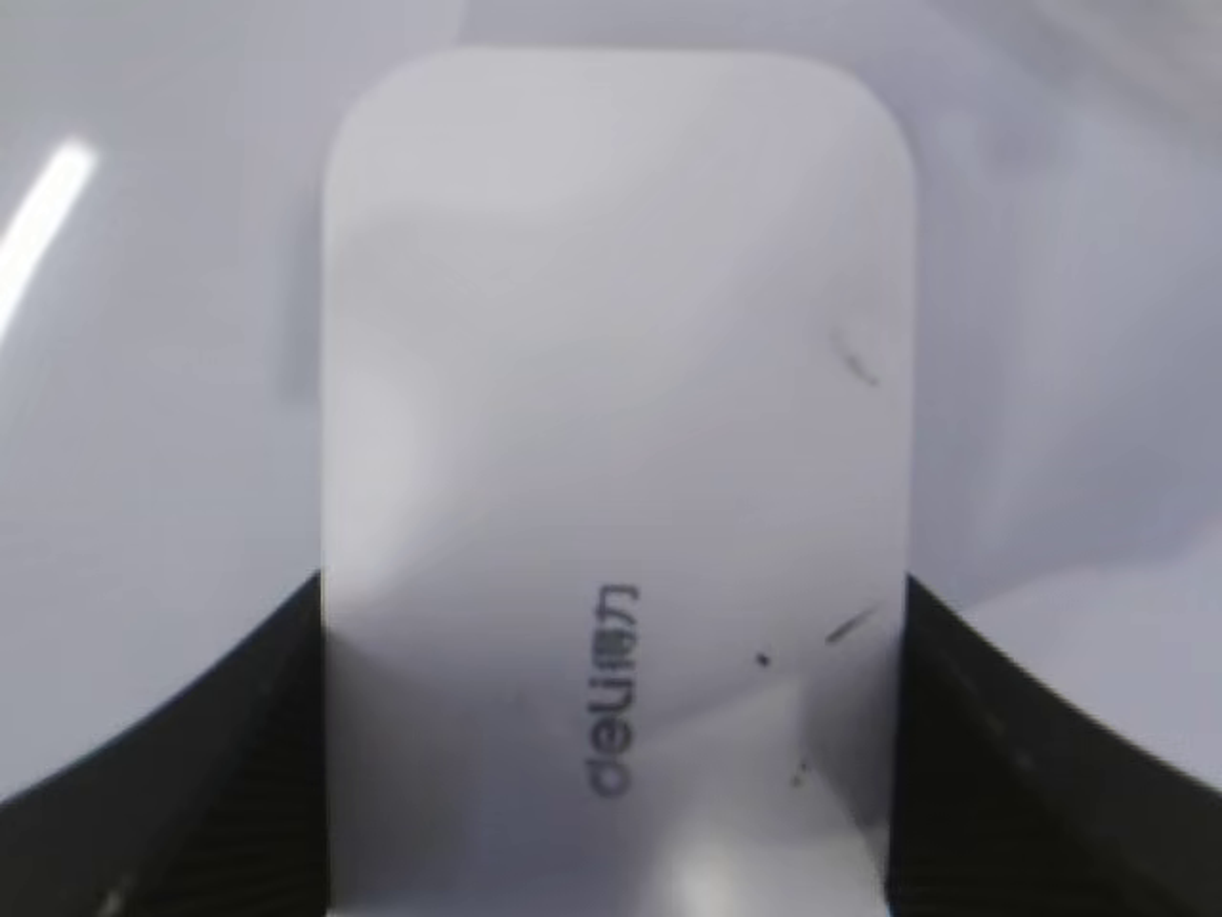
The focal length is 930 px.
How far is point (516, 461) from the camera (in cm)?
9.5
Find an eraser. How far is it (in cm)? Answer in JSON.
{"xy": [611, 478], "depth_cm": 9.5}
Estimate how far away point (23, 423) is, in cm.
12.9
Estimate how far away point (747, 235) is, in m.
0.10
